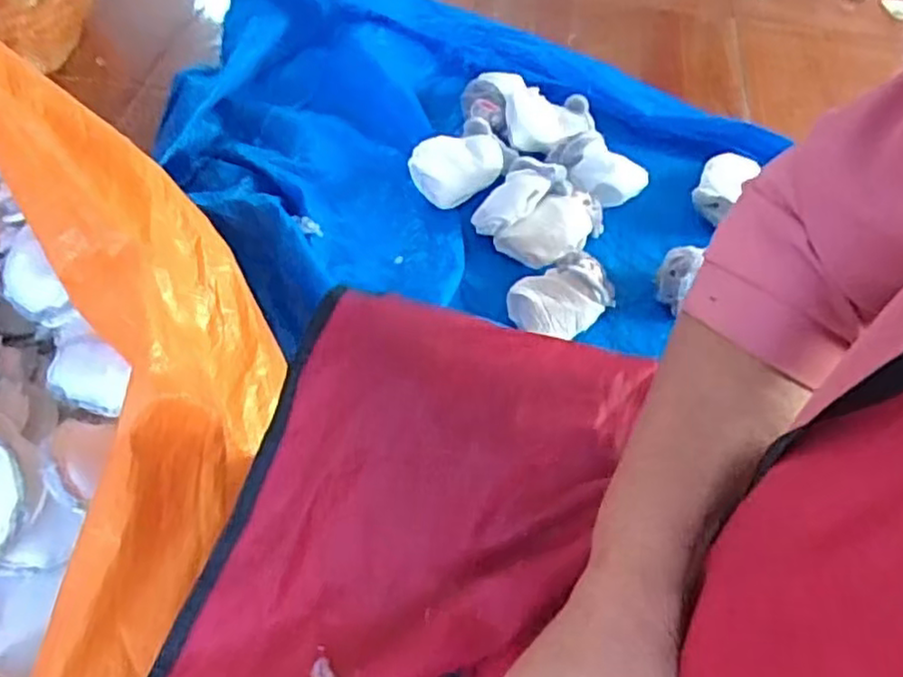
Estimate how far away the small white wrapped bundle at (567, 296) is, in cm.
107.7
